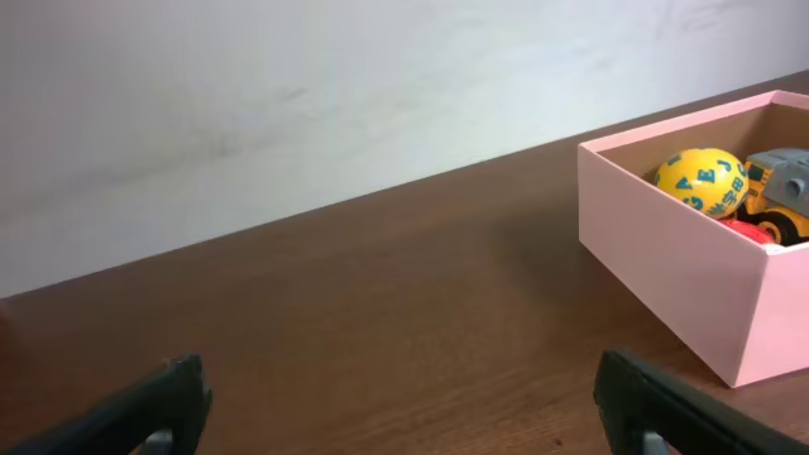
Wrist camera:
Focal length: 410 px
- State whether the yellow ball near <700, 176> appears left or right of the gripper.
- Right
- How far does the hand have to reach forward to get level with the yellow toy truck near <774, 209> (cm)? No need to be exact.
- 23 centimeters
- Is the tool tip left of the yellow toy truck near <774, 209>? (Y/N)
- Y
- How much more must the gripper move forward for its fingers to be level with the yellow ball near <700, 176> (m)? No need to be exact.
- 0.25 meters
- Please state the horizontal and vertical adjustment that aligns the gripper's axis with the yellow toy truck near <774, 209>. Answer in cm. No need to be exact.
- Right by 30 centimeters, down by 6 centimeters
